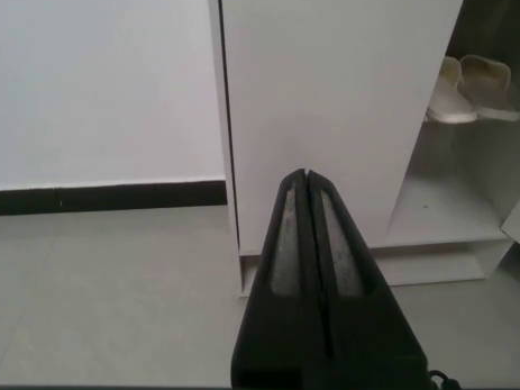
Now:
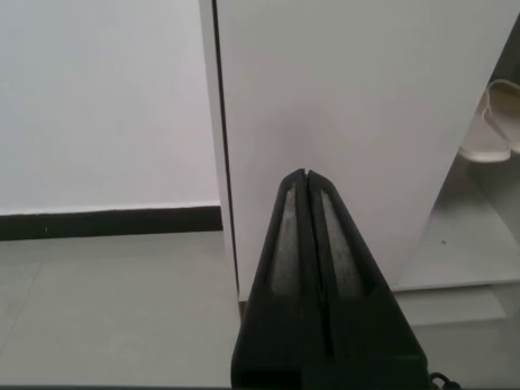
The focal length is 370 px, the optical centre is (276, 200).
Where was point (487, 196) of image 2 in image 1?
[466, 167]
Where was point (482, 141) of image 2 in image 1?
[452, 105]
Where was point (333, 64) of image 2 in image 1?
[317, 29]
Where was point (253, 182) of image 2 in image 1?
[253, 135]
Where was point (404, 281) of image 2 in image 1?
[387, 239]
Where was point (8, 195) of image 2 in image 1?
[27, 170]
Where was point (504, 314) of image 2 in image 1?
[482, 273]
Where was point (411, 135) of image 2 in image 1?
[386, 93]
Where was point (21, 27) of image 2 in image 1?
[45, 11]
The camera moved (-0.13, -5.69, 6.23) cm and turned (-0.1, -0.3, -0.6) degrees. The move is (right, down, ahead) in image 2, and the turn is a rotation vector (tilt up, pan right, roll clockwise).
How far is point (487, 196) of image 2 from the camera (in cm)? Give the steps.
Same point in image 1: (466, 167)
Lens distortion: small
Corrected for the turn = (466, 167) rotated by (0.1, 0.3, 0.6) degrees = (469, 168)
Disparity in y = 168 - 196 = -28 px
Pixels from centre = 168 - 200 = -32 px
Depth = (focal length × move down - pixels from centre × move ahead) / disparity = (370 × (-5.69) - (-32) × 6.23) / (-28) = (-2105.3 - (-199.36)) / (-28) = -1905.94 / (-28) = 68.1 cm
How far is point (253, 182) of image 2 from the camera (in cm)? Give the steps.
Same point in image 1: (253, 135)
Lens distortion: small
Corrected for the turn = (253, 135) rotated by (0.1, 0.3, 0.6) degrees = (256, 134)
Disparity in y = 134 - 182 = -48 px
Pixels from centre = 134 - 200 = -66 px
Depth = (focal length × move down - pixels from centre × move ahead) / disparity = (370 × (-5.69) - (-66) × 6.23) / (-48) = (-2105.3 - (-411.18)) / (-48) = -1694.12 / (-48) = 35.3 cm
